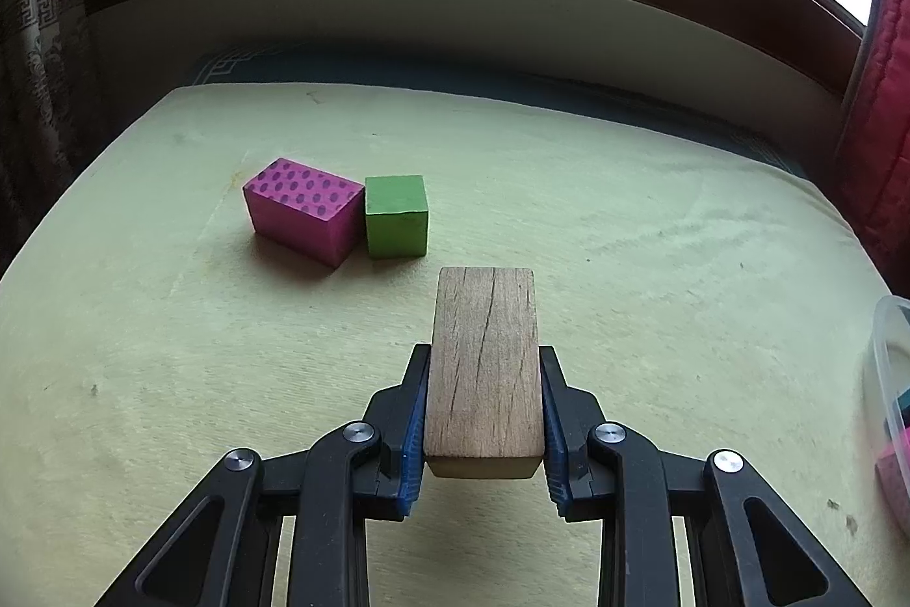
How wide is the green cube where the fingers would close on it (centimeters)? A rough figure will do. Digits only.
3
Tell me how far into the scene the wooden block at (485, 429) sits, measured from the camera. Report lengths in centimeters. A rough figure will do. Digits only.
9
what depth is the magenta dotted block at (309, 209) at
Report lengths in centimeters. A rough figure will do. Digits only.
17
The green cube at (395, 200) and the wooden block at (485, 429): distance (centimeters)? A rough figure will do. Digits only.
12
